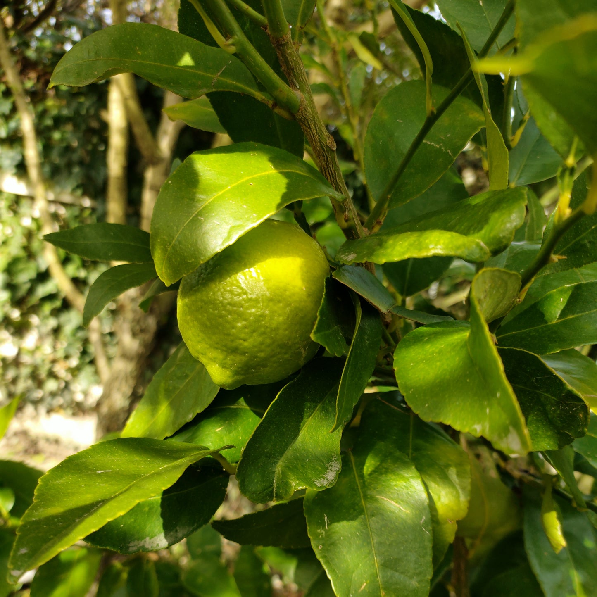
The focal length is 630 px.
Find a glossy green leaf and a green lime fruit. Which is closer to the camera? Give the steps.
Glossy green leaf: at (96, 493), depth ≈ 23.0 cm
Green lime fruit: at (254, 305), depth ≈ 26.2 cm
Depths: 23.0 < 26.2
Answer: glossy green leaf
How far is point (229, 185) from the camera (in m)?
0.238
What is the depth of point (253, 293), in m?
0.261
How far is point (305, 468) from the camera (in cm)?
25.5
